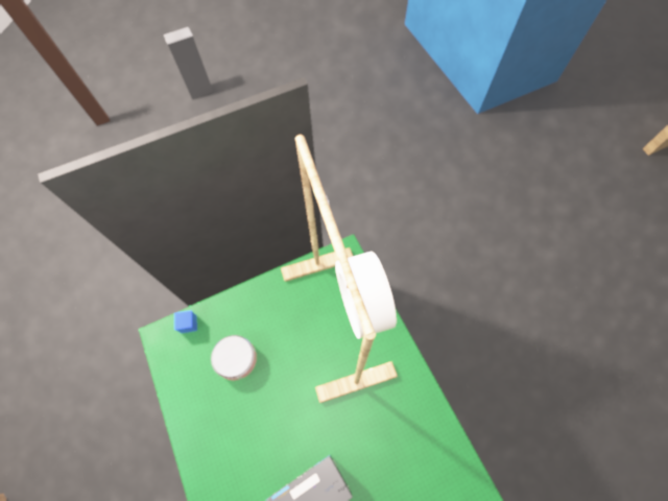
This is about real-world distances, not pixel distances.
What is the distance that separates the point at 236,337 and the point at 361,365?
336 millimetres

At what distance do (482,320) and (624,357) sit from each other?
20.84 inches

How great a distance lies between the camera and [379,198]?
1.847 meters

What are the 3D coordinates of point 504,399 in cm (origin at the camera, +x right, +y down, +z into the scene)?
(62.0, 54.0, 149.3)

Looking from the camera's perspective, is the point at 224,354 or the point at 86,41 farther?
the point at 86,41

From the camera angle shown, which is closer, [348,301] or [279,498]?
[348,301]

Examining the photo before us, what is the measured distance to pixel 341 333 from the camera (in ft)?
2.825

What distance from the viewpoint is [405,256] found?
173.0 centimetres

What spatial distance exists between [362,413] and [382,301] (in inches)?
15.58

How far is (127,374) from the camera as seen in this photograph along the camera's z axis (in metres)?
1.552

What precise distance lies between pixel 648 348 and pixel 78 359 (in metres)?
2.173

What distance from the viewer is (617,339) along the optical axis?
61.95 inches

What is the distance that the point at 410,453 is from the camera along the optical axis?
0.767 m

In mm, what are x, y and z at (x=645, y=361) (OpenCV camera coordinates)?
(1166, 416, 1539)

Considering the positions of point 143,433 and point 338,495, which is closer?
point 338,495

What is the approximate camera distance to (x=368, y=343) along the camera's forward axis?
1.456 feet

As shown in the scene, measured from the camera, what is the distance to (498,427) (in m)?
1.456
